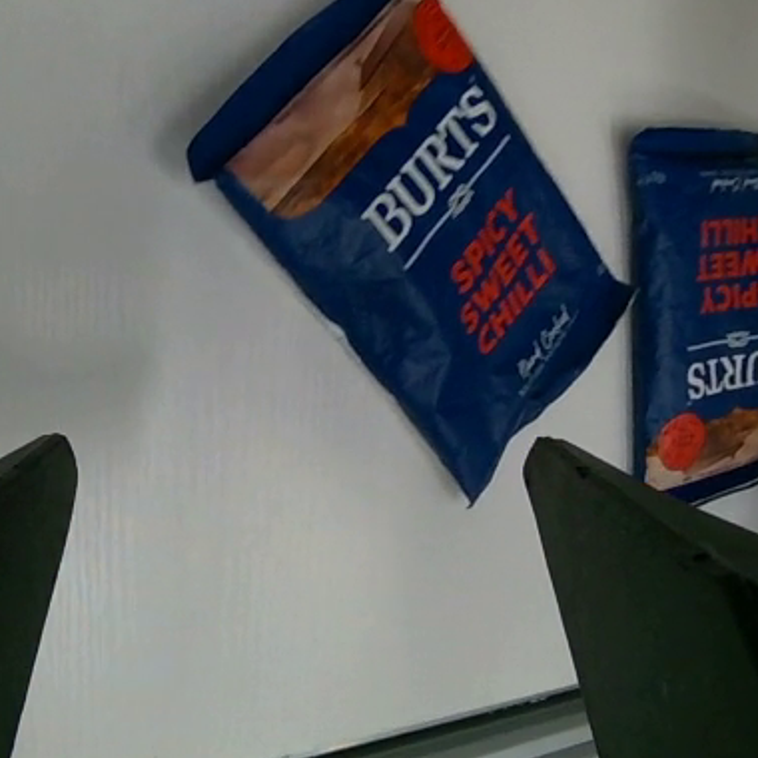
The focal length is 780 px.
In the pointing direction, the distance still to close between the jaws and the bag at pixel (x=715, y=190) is 234 millimeters.
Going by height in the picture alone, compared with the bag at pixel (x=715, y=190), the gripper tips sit lower.
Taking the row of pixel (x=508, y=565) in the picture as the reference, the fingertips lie above it.
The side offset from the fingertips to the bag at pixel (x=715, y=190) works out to 199 millimeters to the right.
